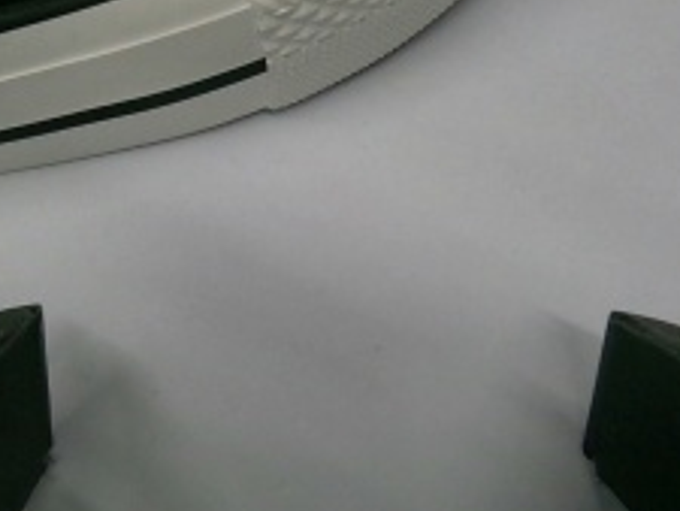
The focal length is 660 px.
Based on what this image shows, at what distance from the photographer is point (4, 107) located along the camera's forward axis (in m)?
0.127

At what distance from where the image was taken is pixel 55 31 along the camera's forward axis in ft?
0.398

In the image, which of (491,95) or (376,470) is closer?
(376,470)

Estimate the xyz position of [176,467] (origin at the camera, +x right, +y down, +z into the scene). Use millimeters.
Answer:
(-29, 37, 111)

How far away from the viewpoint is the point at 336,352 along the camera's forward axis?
0.123m

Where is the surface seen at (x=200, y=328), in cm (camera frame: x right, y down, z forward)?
(-2.7, 1.4, 12.4)

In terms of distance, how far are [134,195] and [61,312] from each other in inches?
1.17

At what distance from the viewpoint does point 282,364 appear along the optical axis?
12.1 cm

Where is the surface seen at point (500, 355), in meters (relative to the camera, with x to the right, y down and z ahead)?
(0.029, 0.019, 0.126)

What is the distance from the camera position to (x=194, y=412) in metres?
0.116

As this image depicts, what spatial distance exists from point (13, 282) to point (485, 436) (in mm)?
96

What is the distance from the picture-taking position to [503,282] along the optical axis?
13.3 cm

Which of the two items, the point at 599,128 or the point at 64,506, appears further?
the point at 599,128

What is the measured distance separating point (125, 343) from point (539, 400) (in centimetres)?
7.7

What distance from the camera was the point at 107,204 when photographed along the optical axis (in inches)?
5.34

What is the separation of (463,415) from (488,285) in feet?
0.088

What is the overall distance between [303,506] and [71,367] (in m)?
0.048

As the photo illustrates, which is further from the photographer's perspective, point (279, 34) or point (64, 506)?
point (279, 34)

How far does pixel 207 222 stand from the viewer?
135 mm

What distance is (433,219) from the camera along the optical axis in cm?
13.9
